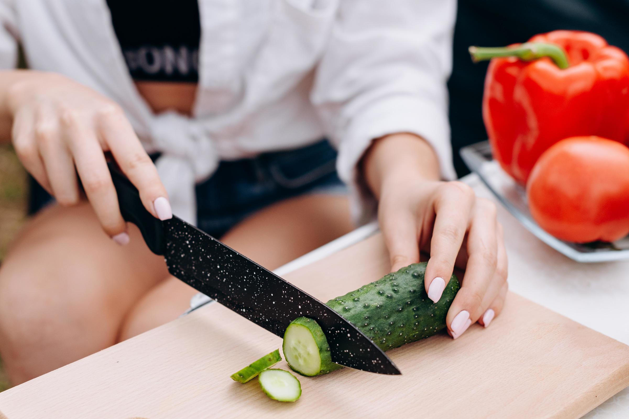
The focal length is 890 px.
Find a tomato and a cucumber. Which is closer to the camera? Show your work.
Tomato: at (586, 189), depth: about 61.9 cm
Cucumber: at (374, 318), depth: about 53.5 cm
Compare the depths: 53.5 < 61.9
Answer: cucumber
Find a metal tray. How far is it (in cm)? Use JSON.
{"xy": [523, 216], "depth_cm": 67.8}
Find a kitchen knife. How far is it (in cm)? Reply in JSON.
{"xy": [244, 281], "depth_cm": 56.2}
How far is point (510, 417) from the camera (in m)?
0.50
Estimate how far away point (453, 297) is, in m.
0.56
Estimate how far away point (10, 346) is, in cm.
67.0
